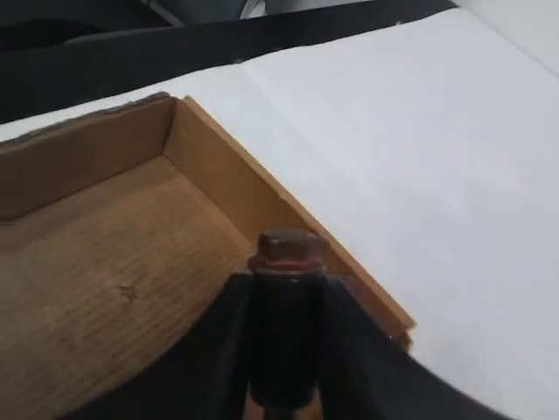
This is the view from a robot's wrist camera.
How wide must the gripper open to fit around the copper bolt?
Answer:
19 mm
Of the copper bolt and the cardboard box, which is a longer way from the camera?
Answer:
the cardboard box
